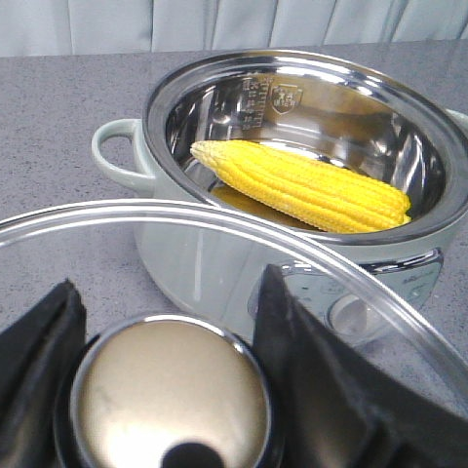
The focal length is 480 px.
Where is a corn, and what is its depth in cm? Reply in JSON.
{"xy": [336, 199], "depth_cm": 35.7}
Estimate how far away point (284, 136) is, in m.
0.459
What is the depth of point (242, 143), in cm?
39.8
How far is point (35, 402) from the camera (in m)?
0.086
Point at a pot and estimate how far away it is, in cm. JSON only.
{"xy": [330, 107], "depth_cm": 43.2}
